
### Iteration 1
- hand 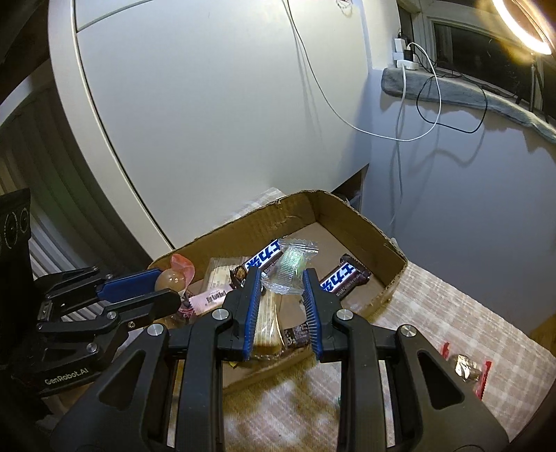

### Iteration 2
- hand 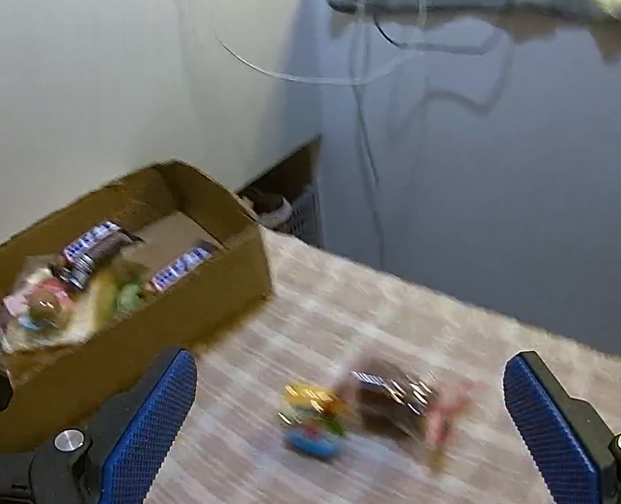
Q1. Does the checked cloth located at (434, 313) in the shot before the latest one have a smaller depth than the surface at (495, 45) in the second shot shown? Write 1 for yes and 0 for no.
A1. 1

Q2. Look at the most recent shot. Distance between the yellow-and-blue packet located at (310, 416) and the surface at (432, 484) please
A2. Around 7.9 centimetres.

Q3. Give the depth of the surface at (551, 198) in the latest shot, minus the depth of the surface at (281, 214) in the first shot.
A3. 30.7 centimetres.

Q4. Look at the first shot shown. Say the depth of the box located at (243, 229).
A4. Around 27.2 centimetres.

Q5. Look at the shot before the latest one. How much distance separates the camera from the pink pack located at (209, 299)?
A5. Around 18.6 centimetres.

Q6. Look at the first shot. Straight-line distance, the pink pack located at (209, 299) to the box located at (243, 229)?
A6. Around 10.9 centimetres.

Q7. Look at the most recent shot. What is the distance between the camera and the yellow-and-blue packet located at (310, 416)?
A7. Around 22.7 centimetres.

